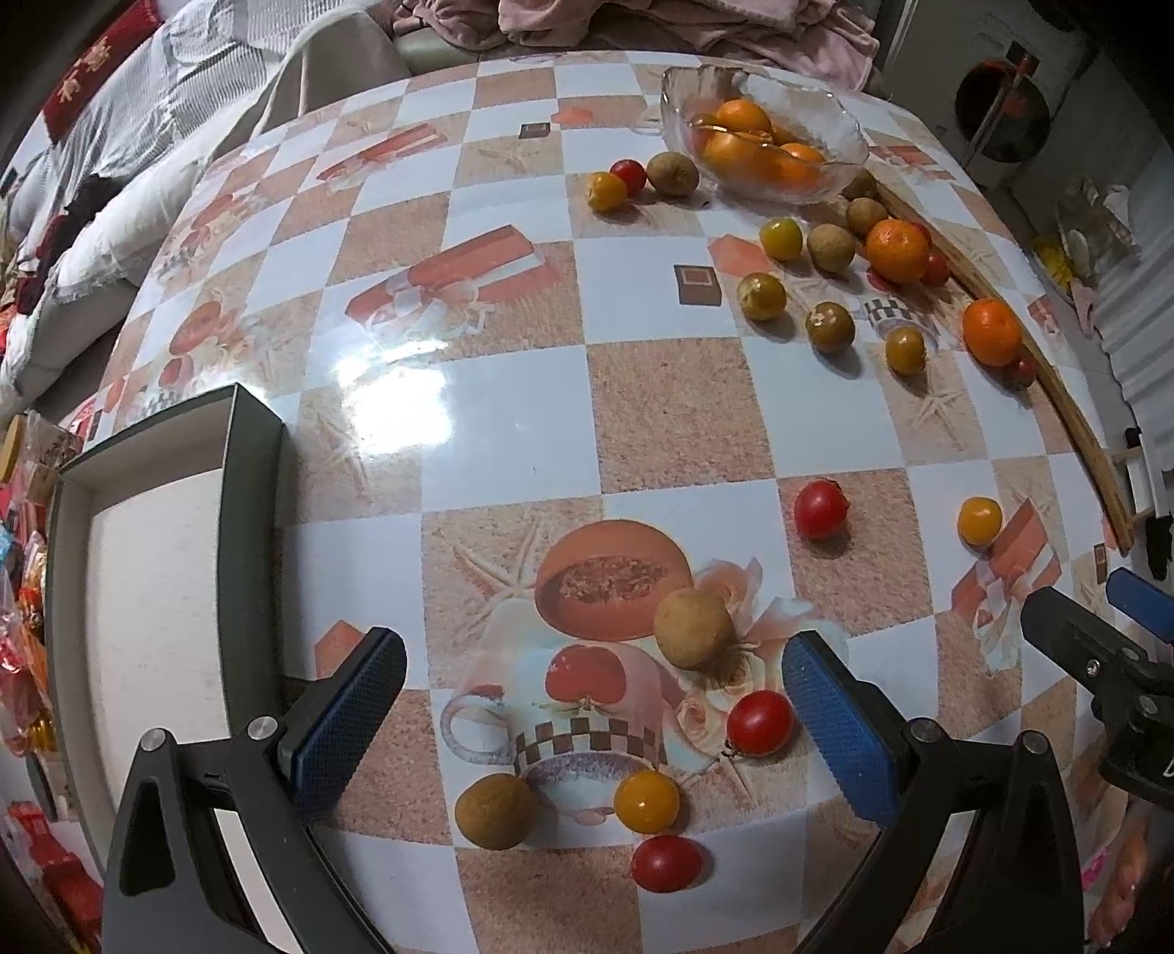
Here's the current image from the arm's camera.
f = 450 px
How far from the yellow tomato @ (646, 802) is the red tomato @ (666, 863) (cm)? Answer: 2.5
Verify: width of the brown longan > 1 centimeter? Yes or no? Answer: yes
How far back from the lens is the yellow tomato @ (646, 802) (cm)? Answer: 11.7
